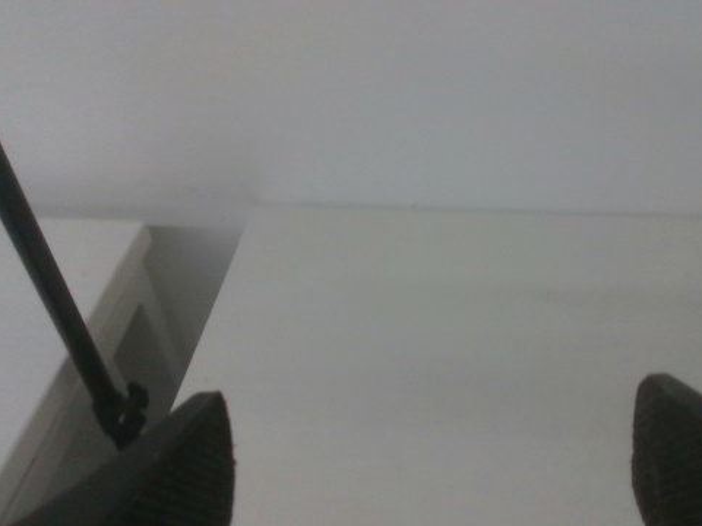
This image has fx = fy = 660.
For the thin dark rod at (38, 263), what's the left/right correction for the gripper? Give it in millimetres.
left by 251 millimeters
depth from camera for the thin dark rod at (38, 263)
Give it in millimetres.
around 434 millimeters
